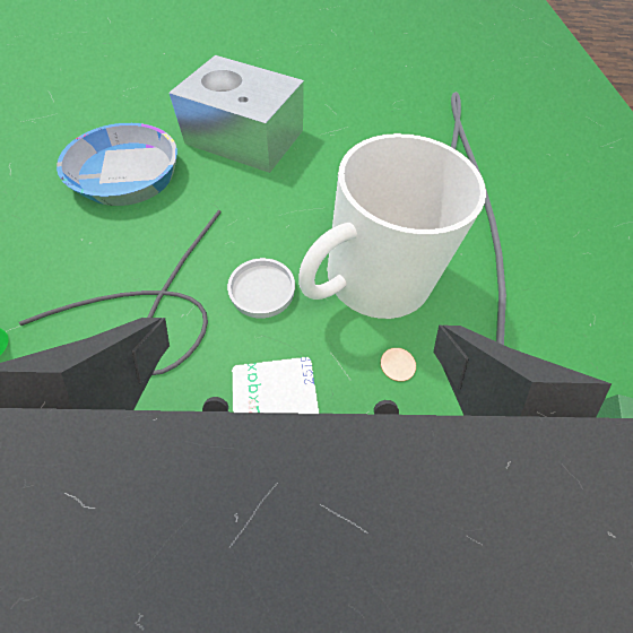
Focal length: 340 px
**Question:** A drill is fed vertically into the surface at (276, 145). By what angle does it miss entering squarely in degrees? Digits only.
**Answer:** 90

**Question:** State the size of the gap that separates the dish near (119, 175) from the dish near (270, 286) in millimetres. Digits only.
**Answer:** 112

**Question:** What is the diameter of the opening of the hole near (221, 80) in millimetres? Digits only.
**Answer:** 38

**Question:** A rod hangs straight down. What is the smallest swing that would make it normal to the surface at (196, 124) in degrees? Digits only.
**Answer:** 90

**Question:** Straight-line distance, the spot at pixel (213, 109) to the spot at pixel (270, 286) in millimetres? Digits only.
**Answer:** 173

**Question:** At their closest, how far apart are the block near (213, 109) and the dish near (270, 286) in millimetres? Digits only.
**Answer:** 113

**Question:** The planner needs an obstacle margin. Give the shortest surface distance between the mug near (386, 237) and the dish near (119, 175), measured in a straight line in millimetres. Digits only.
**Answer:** 161

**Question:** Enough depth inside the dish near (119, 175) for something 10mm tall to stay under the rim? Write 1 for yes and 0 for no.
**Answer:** 1

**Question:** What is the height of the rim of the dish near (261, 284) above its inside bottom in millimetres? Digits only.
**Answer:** 6

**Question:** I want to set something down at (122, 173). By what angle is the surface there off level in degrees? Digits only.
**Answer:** 0

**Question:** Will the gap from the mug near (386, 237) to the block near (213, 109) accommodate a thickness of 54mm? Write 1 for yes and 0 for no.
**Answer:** 1

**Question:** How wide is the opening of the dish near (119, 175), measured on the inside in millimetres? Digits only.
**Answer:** 94

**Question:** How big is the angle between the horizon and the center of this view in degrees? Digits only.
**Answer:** 61

